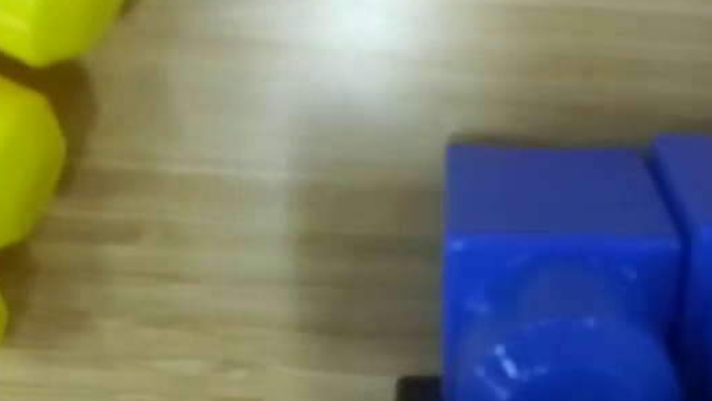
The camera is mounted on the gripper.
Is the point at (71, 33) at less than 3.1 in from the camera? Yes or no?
no

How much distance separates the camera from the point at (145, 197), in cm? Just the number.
17.5

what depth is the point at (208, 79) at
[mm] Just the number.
167

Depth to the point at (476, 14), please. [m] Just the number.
0.159

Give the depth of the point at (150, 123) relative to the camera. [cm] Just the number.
17.1

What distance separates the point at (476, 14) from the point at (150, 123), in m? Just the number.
0.056

